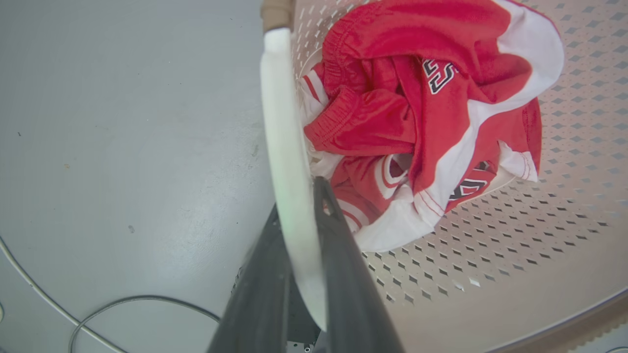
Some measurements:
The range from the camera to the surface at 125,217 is 0.299 m.
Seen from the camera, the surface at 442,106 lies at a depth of 0.144 m.
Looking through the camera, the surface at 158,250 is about 0.311 m away.
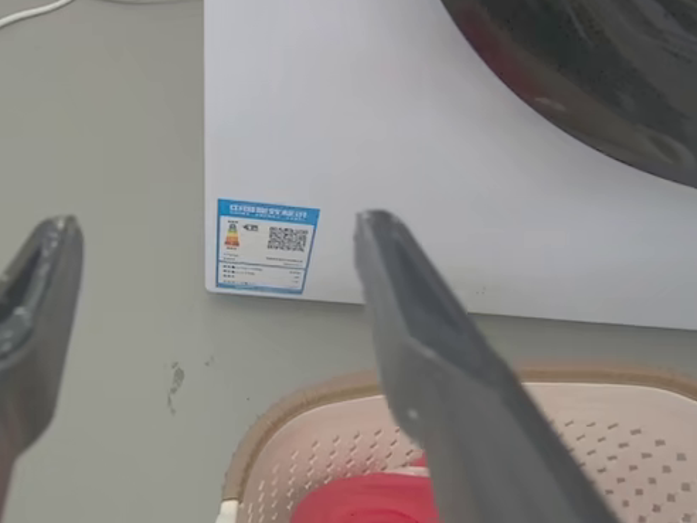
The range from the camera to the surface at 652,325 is 0.615 m.
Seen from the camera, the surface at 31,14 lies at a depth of 0.830 m.
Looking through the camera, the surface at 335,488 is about 0.446 m away.
